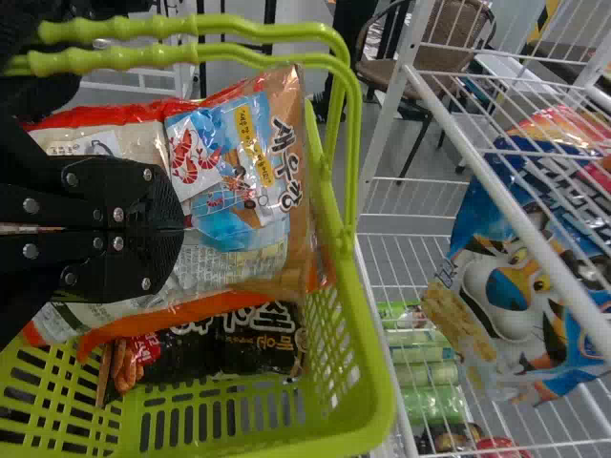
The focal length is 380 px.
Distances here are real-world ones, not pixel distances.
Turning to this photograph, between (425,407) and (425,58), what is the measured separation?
170.5 centimetres

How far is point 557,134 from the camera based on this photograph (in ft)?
1.377

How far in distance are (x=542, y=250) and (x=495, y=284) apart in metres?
0.222

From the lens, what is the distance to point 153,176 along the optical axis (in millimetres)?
148

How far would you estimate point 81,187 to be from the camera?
115mm

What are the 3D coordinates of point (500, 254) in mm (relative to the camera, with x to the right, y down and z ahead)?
(224, 32, 439)

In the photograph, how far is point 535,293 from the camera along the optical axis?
398 millimetres

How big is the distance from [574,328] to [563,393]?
0.332ft

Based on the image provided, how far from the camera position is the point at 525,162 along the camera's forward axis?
16.40 inches

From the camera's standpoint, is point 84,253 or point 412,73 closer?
point 84,253

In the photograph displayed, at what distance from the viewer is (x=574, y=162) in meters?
0.363

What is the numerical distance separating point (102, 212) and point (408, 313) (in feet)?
2.424

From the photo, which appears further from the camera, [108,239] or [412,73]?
[412,73]

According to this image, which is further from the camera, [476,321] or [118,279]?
[476,321]

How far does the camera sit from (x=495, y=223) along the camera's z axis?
444 mm

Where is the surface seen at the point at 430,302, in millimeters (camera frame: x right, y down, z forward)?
(165, 105, 517)

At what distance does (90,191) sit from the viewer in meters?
0.118

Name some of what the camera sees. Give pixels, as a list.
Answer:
- black bag [224,350]
- orange-and-white bag [239,181]
